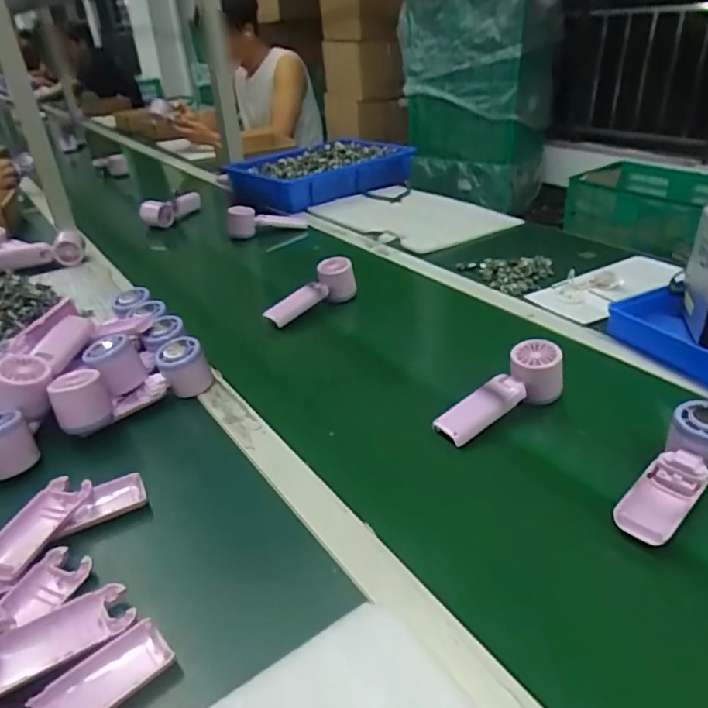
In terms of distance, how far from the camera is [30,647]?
1.323 feet

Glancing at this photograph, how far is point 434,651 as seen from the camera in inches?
15.13

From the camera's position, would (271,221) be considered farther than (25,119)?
No

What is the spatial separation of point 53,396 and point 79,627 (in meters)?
0.266

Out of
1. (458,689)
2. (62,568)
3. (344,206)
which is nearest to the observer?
(458,689)

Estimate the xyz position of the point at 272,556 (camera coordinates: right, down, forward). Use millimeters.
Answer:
(-72, 178, 495)

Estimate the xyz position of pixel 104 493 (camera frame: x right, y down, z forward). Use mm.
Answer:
(-240, 134, 540)

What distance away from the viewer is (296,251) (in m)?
1.216

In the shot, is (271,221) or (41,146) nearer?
(271,221)

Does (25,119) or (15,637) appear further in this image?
(25,119)

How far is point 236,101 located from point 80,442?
2.160 metres

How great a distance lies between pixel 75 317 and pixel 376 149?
1054mm

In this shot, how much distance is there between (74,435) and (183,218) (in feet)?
2.799

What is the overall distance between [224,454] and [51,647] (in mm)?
236

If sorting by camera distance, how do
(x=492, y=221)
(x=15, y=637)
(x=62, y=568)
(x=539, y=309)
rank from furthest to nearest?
(x=492, y=221) > (x=539, y=309) > (x=62, y=568) > (x=15, y=637)

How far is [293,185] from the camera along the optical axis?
135.1 cm

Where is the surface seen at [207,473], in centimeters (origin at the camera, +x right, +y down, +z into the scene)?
(-15.3, 12.5, 58.9)

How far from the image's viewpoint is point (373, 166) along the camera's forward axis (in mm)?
1432

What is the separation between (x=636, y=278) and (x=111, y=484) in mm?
777

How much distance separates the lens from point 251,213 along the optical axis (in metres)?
1.220

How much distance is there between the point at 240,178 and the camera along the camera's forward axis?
1.511 metres

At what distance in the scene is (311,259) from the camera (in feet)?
4.034

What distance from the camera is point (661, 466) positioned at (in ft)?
1.662
